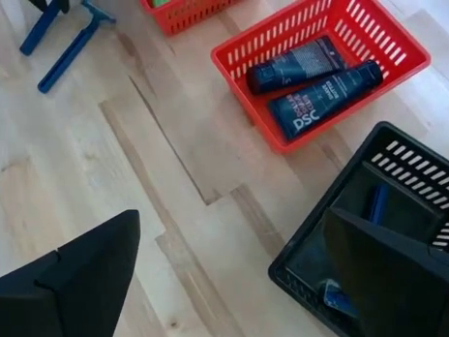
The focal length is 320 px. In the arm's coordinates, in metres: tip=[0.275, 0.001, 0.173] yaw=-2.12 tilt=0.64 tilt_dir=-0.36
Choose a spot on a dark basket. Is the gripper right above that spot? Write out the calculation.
Dark basket: at (394, 218)
Where the gripper would land: (248, 248)
Offset right in the picture ≈ 0.130 m
Offset up in the picture ≈ 0.025 m
Picture right, in the arm's axes = (cos(yaw), sin(yaw)) = (cos(-2.12), sin(-2.12)) = (-0.522, -0.853)
Picture up, in the arm's axes = (-sin(yaw), cos(yaw)) = (0.853, -0.522)
Move = offset right · picture right + offset up · picture up = 0.130 · (-0.522, -0.853) + 0.025 · (0.853, -0.522) = (-0.047, -0.124) m
Goal = tip + move = (0.275, 0.001) + (-0.047, -0.124) = (0.228, -0.123) m
Distance to move = √((-0.047)² + (-0.124)²) = 0.133 m
Lined up (within 0.02 m)? 0.133 ≥ 0.02, so no
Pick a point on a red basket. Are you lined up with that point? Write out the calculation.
Red basket: at (325, 67)
Where the gripper would land: (248, 248)
Offset right in the picture ≈ 0.083 m
Offset up in the picture ≈ 0.174 m
Picture right, in the arm's axes = (cos(yaw), sin(yaw)) = (cos(-2.12), sin(-2.12)) = (-0.522, -0.853)
Picture up, in the arm's axes = (-sin(yaw), cos(yaw)) = (0.853, -0.522)
Move = offset right · picture right + offset up · picture up = 0.083 · (-0.522, -0.853) + 0.174 · (0.853, -0.522) = (0.105, -0.162) m
Goal = tip + move = (0.275, 0.001) + (0.105, -0.162) = (0.380, -0.161) m
Distance to move = √(0.105² + (-0.162)²) = 0.193 m
Lined up (within 0.02 m)? 0.193 ≥ 0.02, so no
